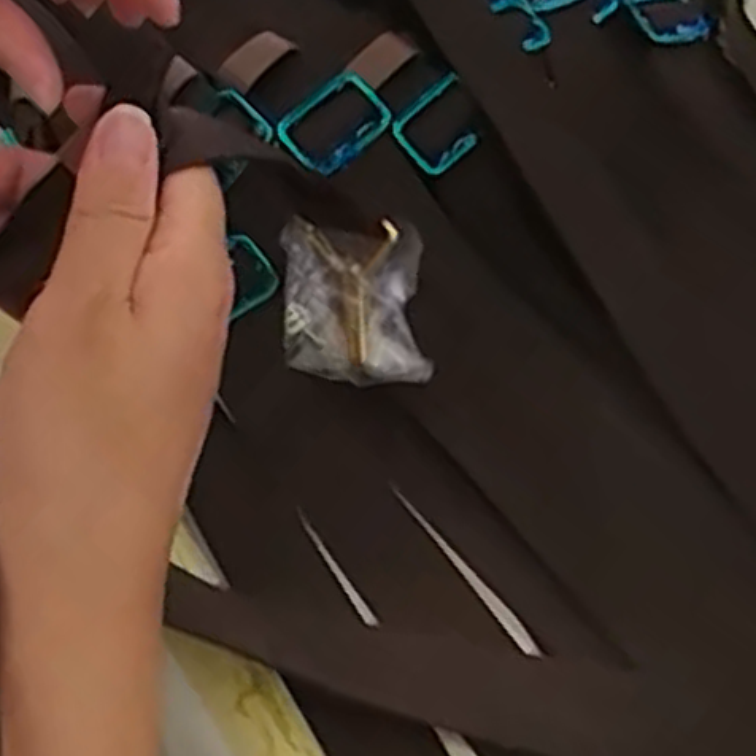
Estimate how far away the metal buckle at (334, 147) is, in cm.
43.5
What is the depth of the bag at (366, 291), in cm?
39.8
